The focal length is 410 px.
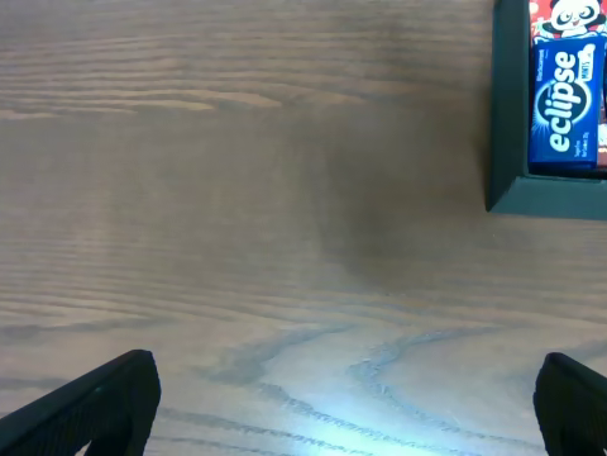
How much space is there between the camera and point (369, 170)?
12.82 inches

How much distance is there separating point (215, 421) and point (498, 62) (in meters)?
0.346

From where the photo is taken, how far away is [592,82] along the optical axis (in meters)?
0.224

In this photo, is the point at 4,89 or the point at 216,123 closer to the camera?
the point at 216,123

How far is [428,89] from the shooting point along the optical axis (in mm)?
330

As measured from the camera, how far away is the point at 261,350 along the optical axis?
31.3cm

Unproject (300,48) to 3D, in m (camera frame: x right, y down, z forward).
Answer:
(-0.002, -0.158, 0.364)

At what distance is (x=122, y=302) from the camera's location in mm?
347

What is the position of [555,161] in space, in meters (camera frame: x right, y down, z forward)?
(0.151, -0.040, 0.231)

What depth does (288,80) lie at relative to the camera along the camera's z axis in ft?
1.180

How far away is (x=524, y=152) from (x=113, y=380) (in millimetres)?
228

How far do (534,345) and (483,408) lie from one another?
56 mm

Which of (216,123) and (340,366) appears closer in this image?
(340,366)

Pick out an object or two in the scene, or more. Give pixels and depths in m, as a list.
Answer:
- blue gum pack (564, 108): 0.230 m

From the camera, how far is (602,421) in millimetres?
66

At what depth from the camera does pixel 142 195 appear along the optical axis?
0.365m

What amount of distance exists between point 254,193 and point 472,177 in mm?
174

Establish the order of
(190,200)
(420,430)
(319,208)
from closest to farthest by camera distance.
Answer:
(420,430)
(319,208)
(190,200)
